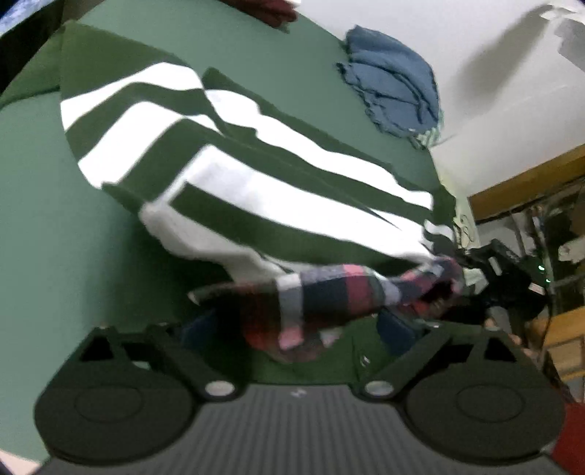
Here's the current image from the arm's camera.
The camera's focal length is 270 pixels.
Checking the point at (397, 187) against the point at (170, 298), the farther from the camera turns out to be the point at (397, 187).
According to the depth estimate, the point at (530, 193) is 1232 mm from the camera.
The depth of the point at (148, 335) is 86 mm.
